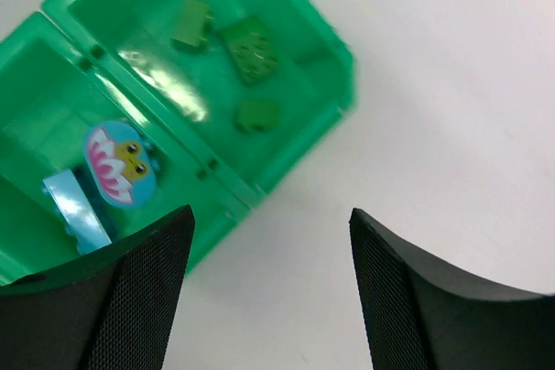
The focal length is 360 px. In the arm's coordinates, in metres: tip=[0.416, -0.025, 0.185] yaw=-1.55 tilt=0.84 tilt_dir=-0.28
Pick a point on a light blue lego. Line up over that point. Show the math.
Light blue lego: at (73, 210)
Spot straight below the gripper: (228, 182)
Error right in the image ≈ -0.106 m
Error up in the image ≈ -0.020 m
Image right, in the arm's axes = (cos(yaw), sin(yaw)) = (cos(-1.55), sin(-1.55)) = (0.021, -1.000)
Image up, in the arm's axes = (-sin(yaw), cos(yaw)) = (1.000, 0.021)
Move = error right × image right + error up × image up = -0.106 × (0.021, -1.000) + (-0.020) × (1.000, 0.021) = (-0.022, 0.106) m
Goal = tip + move = (0.416, -0.025) + (-0.022, 0.106) = (0.394, 0.081) m
Distance to move = √((-0.022)² + 0.106²) = 0.108 m
Already lined up (within 0.02 m)? 0.108 ≥ 0.02, so no
